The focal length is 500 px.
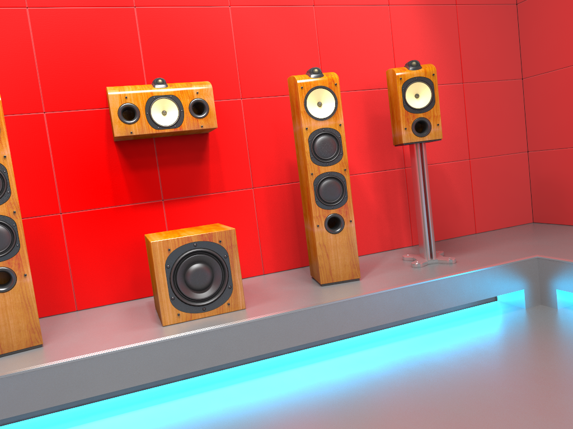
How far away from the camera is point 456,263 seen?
2.55 metres

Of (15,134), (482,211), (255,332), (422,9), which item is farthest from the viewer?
(482,211)

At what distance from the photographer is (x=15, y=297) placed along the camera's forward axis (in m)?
1.93

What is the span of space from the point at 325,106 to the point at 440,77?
3.92 feet

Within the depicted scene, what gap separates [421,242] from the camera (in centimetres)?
267

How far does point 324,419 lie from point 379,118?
194 cm

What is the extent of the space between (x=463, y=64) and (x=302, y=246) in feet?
5.26

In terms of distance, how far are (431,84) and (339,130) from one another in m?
0.55

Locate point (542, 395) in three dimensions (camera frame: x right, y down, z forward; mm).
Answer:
(842, 596, 1632)

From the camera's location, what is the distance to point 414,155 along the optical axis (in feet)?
8.51

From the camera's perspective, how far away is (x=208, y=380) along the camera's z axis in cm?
207

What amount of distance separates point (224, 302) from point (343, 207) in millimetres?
730

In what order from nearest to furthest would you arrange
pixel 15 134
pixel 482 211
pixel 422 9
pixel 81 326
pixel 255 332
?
1. pixel 255 332
2. pixel 81 326
3. pixel 15 134
4. pixel 422 9
5. pixel 482 211

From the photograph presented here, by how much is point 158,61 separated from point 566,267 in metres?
2.26

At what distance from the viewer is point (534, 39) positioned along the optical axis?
327 centimetres

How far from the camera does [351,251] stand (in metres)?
2.42

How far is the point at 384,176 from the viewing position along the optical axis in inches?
121

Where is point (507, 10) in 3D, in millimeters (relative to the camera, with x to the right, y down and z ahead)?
(1482, -1373, 3331)

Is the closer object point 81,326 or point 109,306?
point 81,326

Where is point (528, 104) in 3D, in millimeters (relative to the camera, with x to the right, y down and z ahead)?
(1651, -754, 3386)

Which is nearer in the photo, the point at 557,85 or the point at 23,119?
the point at 23,119

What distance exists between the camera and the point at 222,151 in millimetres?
2727

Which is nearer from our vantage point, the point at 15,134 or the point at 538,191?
the point at 15,134
